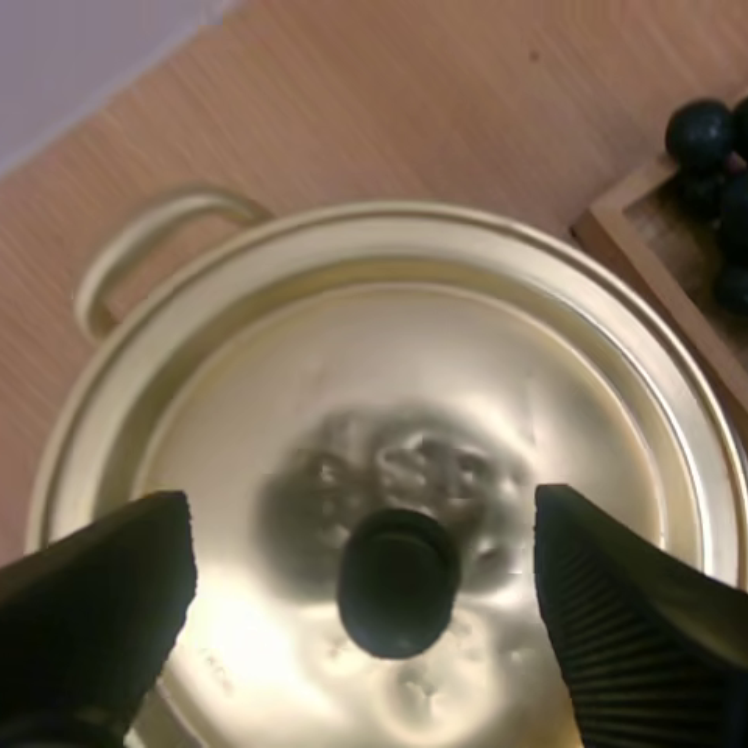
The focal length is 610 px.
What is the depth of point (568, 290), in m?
0.147
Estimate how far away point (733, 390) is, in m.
0.196
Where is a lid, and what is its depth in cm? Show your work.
Position in the image: (438, 359)
Edge pixels: (41, 475), (747, 475)
Size in the image = 747 - 41 = 706 px
True size: about 16.8 cm
Depth = focal length * true size / size in the image = 610 * 16.8 / 706 = 14.5 cm
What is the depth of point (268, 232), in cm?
14.0
